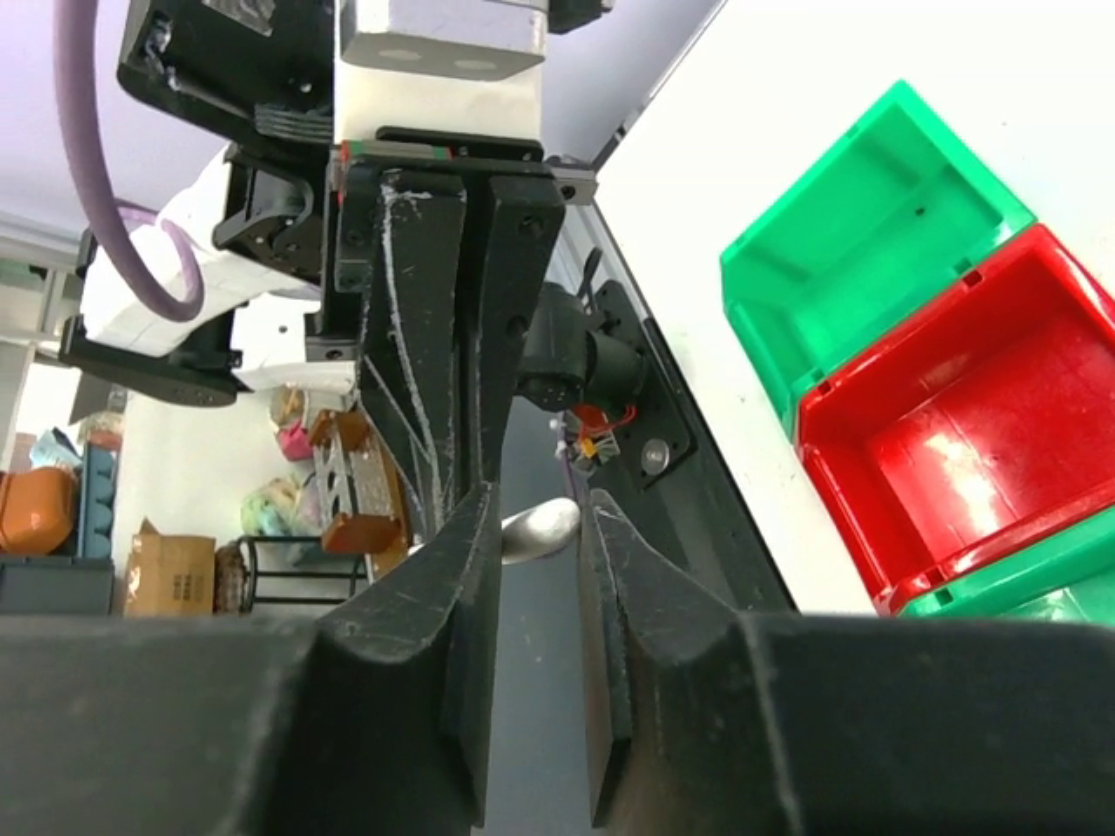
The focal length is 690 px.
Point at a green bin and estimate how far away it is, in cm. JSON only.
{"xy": [892, 216], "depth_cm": 44.2}
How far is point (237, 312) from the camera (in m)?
0.492
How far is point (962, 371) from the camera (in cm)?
38.7
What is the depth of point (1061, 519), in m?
0.281
